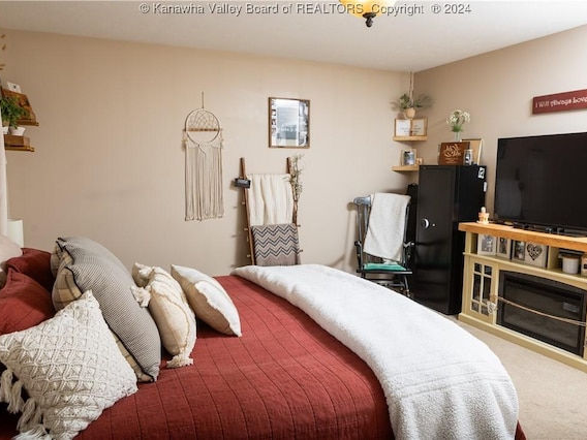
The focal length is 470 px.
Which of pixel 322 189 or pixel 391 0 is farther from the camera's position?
pixel 322 189

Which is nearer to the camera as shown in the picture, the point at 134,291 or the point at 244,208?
the point at 134,291

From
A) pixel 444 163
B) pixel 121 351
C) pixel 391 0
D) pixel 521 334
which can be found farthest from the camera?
pixel 444 163

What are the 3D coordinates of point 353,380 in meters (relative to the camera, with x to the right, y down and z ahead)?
(0.21, 0.56, 1.62)

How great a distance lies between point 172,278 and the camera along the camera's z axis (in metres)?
2.20

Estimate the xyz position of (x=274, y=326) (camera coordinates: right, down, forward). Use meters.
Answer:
(-0.09, 0.49, 2.16)

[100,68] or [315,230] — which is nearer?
[100,68]

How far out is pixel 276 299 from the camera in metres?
2.62

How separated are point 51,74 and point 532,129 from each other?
4105 mm

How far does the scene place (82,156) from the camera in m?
4.09

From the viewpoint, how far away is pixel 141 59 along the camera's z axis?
13.8ft

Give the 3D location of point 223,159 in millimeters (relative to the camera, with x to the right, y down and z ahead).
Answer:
(-679, -590, 4577)

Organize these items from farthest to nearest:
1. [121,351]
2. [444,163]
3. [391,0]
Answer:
[444,163], [391,0], [121,351]

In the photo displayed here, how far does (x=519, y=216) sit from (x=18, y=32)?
4360 millimetres

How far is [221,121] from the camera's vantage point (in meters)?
4.53

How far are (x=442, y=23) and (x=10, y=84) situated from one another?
324 cm

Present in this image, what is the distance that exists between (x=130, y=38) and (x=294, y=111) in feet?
5.44

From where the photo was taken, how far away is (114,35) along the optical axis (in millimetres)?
3968

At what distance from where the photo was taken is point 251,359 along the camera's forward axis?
181cm

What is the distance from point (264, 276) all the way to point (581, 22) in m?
3.03

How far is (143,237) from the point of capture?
4344 millimetres

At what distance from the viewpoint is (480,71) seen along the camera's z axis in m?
4.46

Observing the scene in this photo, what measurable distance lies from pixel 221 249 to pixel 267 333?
2.64 metres
